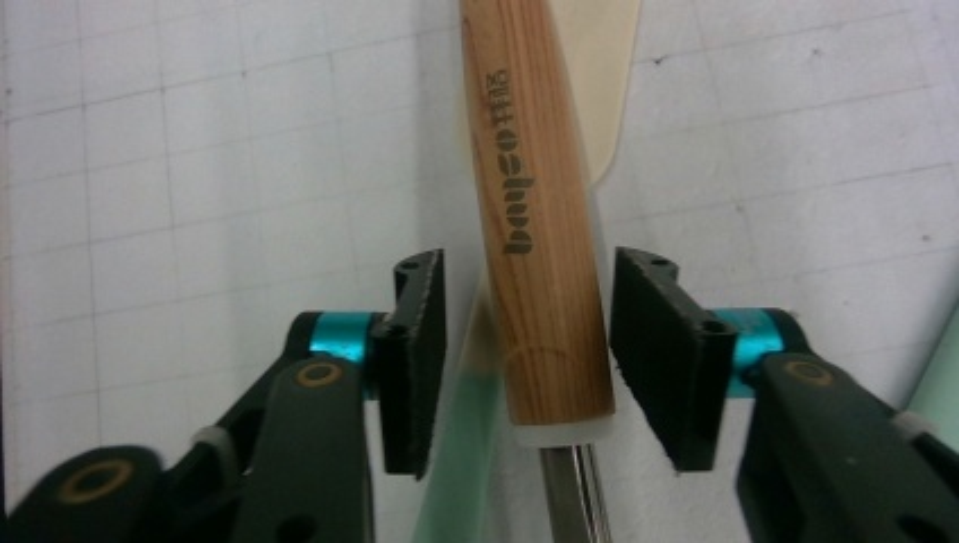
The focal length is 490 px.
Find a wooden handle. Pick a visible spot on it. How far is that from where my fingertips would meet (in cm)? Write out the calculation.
Where the fingertips would meet: at (518, 299), depth ≈ 11.2 cm
Wooden handle: at (528, 164), depth ≈ 9.5 cm
Forward = object depth - fingertip depth = 9.5 - 11.2 = -1.7 cm
Right of the fingertips ≈ 0.0 cm
Down from the fingertips ≈ -2.7 cm
Distance = sqrt(forward^2 + right^2 + down^2) = sqrt((-1.7)^2 + 0.0^2 + (-2.7)^2) = 3.2 cm
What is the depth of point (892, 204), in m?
0.114
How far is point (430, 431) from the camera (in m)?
0.080
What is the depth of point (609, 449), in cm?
11.3
